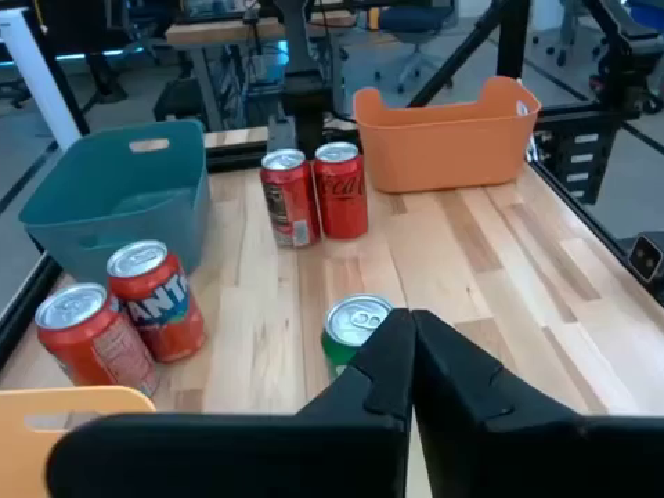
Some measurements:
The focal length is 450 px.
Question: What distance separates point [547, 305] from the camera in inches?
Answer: 19.2 inches

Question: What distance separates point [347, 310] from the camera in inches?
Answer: 13.8 inches

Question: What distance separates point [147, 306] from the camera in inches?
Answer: 17.1 inches

